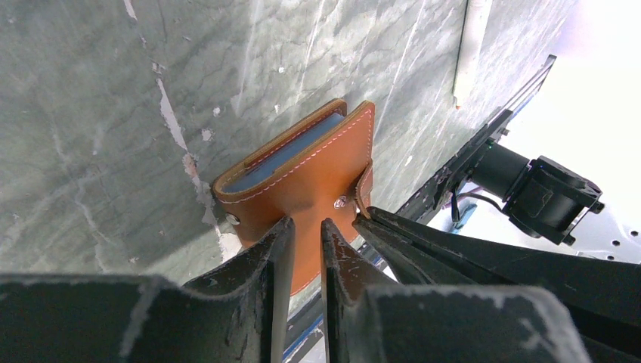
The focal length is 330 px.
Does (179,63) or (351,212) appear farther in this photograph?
(351,212)

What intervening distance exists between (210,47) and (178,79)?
13 mm

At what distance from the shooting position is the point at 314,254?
18.4 centimetres

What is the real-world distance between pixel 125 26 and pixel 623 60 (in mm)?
707

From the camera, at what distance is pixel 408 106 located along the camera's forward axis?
0.721 feet

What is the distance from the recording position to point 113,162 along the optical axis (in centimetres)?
9.2

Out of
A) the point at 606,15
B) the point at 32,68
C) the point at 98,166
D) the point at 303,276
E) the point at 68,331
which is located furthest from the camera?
the point at 606,15

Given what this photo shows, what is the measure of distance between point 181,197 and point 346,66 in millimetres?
90

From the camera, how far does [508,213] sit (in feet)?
1.387

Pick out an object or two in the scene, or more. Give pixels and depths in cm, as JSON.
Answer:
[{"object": "wallet", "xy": [302, 170], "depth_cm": 13.2}]

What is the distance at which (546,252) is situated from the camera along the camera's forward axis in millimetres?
120

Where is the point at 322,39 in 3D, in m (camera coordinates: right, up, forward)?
(0.001, 0.056, 0.127)

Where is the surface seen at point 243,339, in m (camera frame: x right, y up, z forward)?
(-0.014, -0.029, 0.061)

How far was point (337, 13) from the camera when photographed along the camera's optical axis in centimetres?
12.6

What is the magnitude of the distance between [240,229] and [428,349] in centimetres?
11.5

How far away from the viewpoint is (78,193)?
0.089 metres

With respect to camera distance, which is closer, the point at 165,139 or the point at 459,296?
the point at 459,296

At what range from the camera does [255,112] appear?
122mm
